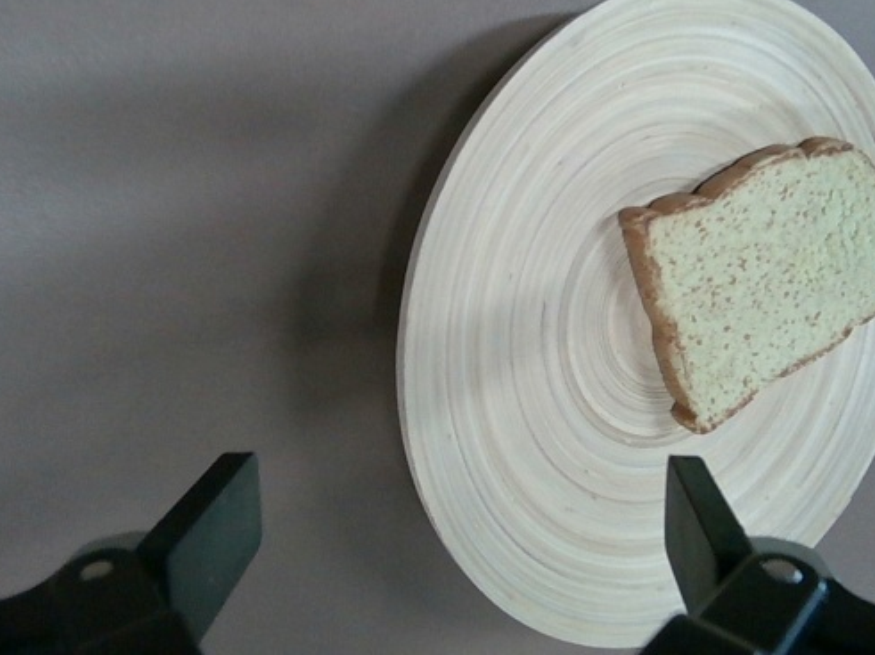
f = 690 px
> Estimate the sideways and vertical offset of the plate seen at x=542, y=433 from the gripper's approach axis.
right by 2.6 cm, down by 3.6 cm
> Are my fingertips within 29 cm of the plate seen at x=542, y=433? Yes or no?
yes
